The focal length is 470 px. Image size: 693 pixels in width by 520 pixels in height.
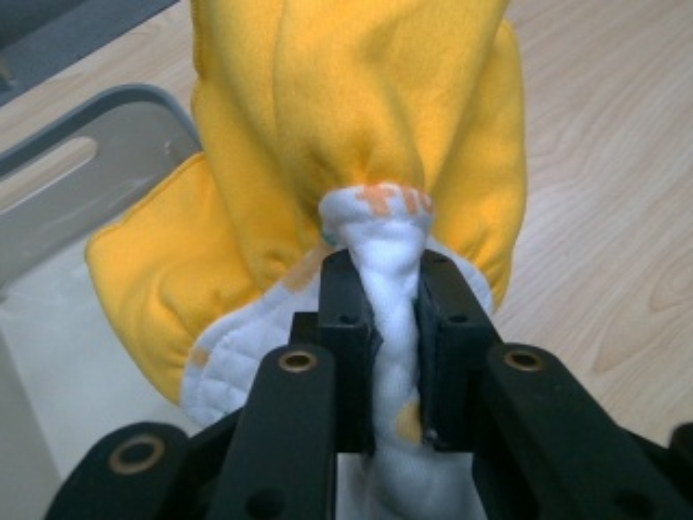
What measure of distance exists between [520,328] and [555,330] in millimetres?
21

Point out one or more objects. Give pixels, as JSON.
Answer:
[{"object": "yellow cloth", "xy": [354, 141]}]

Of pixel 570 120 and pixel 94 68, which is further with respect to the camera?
pixel 94 68

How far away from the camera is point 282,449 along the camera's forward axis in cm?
5.5

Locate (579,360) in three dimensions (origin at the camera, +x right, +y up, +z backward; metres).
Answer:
(0.140, -0.061, -0.285)

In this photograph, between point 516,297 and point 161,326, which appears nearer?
point 161,326

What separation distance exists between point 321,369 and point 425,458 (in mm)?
26

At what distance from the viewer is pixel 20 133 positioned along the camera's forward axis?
1.292ft

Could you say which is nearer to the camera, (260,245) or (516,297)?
(260,245)

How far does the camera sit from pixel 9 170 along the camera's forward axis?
273 mm

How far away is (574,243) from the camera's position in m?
0.315

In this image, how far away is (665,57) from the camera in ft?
1.218

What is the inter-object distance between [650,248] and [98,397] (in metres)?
0.370

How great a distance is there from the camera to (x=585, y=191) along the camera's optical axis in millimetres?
329

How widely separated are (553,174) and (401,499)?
1.020 feet

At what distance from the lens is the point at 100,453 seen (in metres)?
0.056

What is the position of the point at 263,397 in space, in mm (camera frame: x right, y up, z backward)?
(-11, -19, -63)

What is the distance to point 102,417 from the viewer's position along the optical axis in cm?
29.0
